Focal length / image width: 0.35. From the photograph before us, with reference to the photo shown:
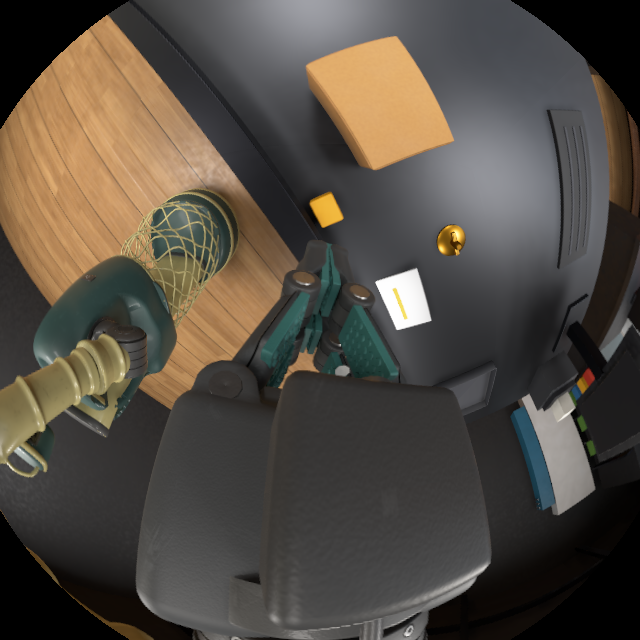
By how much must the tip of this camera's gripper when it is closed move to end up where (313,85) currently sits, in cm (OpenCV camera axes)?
(-0.7, -28.4, 4.0)

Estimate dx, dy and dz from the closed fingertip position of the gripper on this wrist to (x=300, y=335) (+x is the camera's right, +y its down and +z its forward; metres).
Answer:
(-0.008, 0.026, -0.026)

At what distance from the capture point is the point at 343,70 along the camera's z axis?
5.54 inches

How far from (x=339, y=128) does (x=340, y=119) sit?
56 millimetres

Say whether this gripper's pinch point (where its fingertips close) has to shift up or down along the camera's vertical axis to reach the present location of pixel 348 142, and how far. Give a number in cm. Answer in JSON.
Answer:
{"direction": "up", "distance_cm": 23.8}

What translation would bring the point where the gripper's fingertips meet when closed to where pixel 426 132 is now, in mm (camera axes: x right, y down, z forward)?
(134, -215, 52)

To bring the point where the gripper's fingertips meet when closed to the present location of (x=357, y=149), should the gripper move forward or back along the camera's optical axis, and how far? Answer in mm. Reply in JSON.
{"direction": "forward", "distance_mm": 93}

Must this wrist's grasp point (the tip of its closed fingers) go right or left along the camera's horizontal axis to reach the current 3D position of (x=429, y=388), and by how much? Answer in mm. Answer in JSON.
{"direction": "right", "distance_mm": 20}

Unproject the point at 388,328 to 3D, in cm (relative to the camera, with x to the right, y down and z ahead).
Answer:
(16.8, 2.1, 53.4)

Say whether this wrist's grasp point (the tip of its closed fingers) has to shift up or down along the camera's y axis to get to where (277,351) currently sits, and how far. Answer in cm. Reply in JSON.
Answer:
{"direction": "down", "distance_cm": 2.7}

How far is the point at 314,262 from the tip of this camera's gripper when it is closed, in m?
0.031

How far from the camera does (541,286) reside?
1.399 ft

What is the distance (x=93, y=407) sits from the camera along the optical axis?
374mm

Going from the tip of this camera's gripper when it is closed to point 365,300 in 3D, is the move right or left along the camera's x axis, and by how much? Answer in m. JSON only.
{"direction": "right", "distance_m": 0.020}

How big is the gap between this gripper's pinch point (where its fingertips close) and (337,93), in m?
0.246

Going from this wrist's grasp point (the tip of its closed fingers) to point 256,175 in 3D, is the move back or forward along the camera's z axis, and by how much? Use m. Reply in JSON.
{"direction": "forward", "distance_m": 0.137}

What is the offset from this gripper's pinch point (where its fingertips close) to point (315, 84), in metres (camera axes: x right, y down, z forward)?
(-0.004, -0.267, 0.029)

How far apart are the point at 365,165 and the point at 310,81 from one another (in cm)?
14.5

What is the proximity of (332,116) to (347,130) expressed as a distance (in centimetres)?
5.8

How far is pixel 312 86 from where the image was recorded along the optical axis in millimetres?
183
